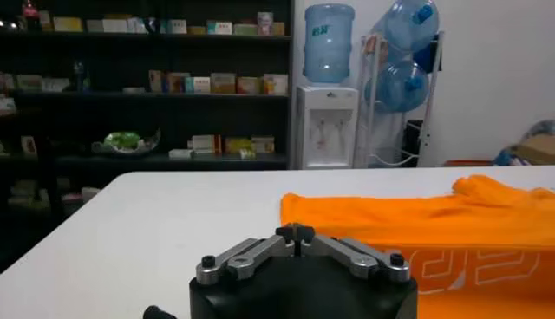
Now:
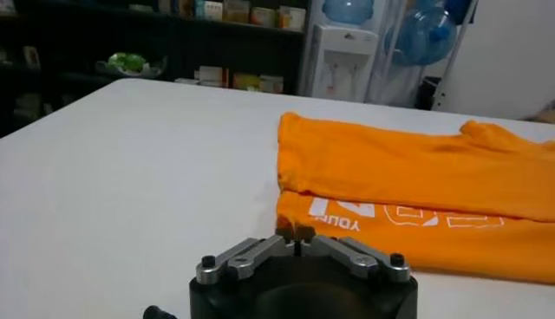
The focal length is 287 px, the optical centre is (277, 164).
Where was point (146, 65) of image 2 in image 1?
[141, 141]
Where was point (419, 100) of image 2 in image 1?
[406, 142]
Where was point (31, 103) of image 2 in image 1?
[27, 191]
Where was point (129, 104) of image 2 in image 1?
[130, 202]
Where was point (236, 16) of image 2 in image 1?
[223, 88]
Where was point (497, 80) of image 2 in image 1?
[475, 116]
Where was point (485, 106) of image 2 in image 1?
[469, 140]
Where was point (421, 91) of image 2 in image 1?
[406, 134]
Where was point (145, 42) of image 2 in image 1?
[138, 119]
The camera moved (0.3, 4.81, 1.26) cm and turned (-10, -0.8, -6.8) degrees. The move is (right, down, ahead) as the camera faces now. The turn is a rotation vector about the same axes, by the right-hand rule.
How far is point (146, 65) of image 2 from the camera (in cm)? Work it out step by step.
In image 1: (141, 141)
Lens distortion: small
With the camera's turn undone = (141, 141) rotated by (10, 0.8, 6.8) degrees = (148, 73)
Parallax in y = 73 - 65 = 8 px, too small to triangulate
Depth by eye ≈ 157.6 cm
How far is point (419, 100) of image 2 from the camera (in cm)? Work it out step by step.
In image 1: (406, 142)
Lens distortion: small
With the camera's turn undone = (406, 142) rotated by (10, 0.8, 6.8) degrees = (419, 107)
Parallax in y = 107 - 100 = 7 px, too small to triangulate
Depth by eye ≈ 182.6 cm
